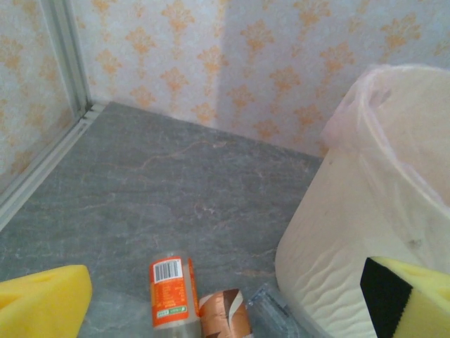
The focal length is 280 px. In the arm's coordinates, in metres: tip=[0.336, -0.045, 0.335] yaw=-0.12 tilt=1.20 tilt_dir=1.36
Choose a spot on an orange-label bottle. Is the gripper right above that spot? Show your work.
Orange-label bottle: at (171, 292)
Spot straight below the gripper: below the picture
Error right in the picture ≈ -0.012 m
Error up in the picture ≈ 0.078 m
Picture right, in the arm's axes = (cos(yaw), sin(yaw)) = (cos(-0.12), sin(-0.12)) = (0.993, -0.120)
Picture up, in the arm's axes = (-sin(yaw), cos(yaw)) = (0.120, 0.993)
Move = error right · picture right + error up · picture up = -0.012 · (0.993, -0.120) + 0.078 · (0.120, 0.993) = (-0.003, 0.079) m
Goal = tip + move = (0.336, -0.045) + (-0.003, 0.079) = (0.333, 0.034) m
Distance to move = √((-0.003)² + 0.079²) = 0.079 m
Lined up (within 0.02 m)? 0.079 ≥ 0.02, so no
